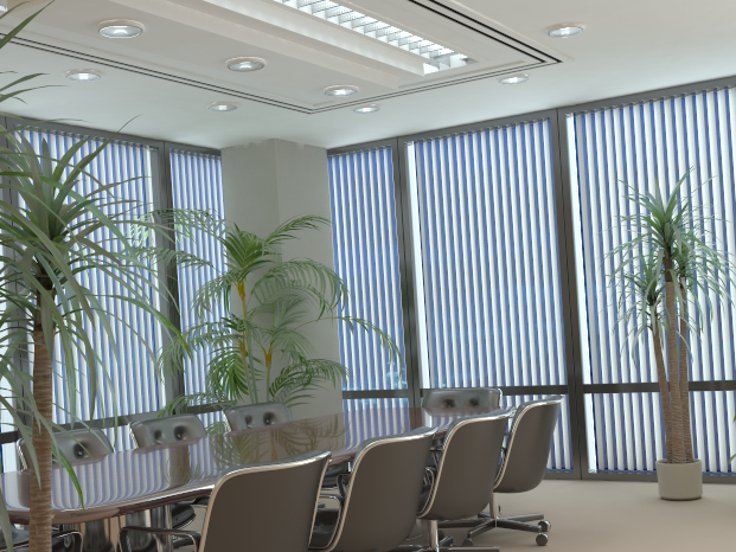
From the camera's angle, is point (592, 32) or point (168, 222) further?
point (168, 222)

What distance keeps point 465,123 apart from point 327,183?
146cm

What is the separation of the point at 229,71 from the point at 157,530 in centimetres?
296

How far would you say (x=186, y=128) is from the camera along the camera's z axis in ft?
27.7

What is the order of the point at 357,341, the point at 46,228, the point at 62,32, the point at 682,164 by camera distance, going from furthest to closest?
1. the point at 357,341
2. the point at 682,164
3. the point at 62,32
4. the point at 46,228

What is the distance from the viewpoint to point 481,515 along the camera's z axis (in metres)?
6.60

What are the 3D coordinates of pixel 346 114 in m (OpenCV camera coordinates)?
(-0.17, -1.27, 8.30)

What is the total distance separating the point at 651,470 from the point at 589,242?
1.91 meters

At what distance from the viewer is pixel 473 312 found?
30.0ft

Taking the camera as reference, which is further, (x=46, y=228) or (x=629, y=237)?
(x=629, y=237)

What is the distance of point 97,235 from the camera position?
8269 millimetres

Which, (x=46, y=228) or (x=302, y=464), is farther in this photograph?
(x=302, y=464)

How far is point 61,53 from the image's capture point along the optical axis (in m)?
6.07

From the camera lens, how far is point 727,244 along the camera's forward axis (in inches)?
315

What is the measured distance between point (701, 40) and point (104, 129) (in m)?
4.47

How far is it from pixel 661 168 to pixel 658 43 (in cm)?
166

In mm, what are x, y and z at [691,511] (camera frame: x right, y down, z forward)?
(2138, 1556, 6860)

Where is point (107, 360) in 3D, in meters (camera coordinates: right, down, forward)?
(-2.07, 0.67, 8.24)

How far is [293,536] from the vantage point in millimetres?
4070

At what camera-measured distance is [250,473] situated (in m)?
3.85

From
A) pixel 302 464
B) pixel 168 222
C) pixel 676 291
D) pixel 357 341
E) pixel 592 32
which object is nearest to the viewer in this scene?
pixel 302 464

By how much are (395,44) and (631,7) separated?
4.57ft

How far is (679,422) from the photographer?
7.26 m
